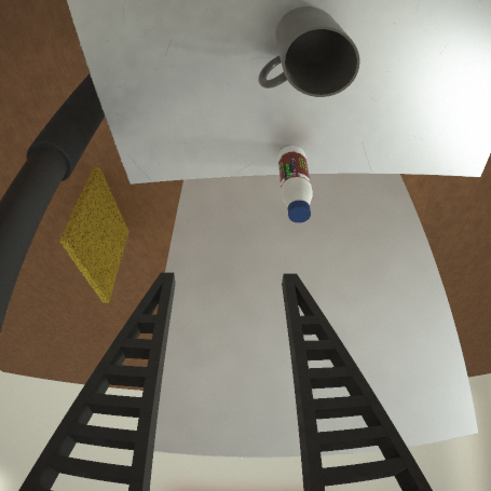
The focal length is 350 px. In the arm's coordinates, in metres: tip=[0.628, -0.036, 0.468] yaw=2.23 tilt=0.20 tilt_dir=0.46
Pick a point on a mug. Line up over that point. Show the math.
Mug: at (312, 54)
Where the gripper would land: (243, 11)
Gap right in the image ~ 0.090 m
Gap up in the image ~ -0.051 m
Image right, in the arm's axes = (cos(yaw), sin(yaw)) = (cos(2.23), sin(2.23)) = (-0.612, 0.790)
Image up, in the arm's axes = (-sin(yaw), cos(yaw)) = (-0.790, -0.612)
Move = gap right * image right + gap up * image up = 0.090 * (-0.612, 0.790) + (-0.051) * (-0.790, -0.612) = (-0.015, 0.102) m
New position = tip + move = (0.628, -0.036) + (-0.015, 0.102) = (0.613, 0.066) m
Length of the move = sqrt((-0.015)**2 + 0.102**2) = 0.103 m
Lined up before the move (within 0.02 m)? 0.103 >= 0.02, so no
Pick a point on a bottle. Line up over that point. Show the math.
Bottle: at (295, 182)
Where the gripper would land: (243, 11)
Gap right in the image ~ 0.078 m
Gap up in the image ~ -0.203 m
Image right, in the arm's axes = (cos(yaw), sin(yaw)) = (cos(2.23), sin(2.23)) = (-0.612, 0.790)
Image up, in the arm's axes = (-sin(yaw), cos(yaw)) = (-0.790, -0.612)
Move = gap right * image right + gap up * image up = 0.078 * (-0.612, 0.790) + (-0.203) * (-0.790, -0.612) = (0.113, 0.186) m
New position = tip + move = (0.628, -0.036) + (0.113, 0.186) = (0.741, 0.150) m
Length of the move = sqrt(0.113**2 + 0.186**2) = 0.218 m
Lined up before the move (within 0.02 m)? 0.218 >= 0.02, so no
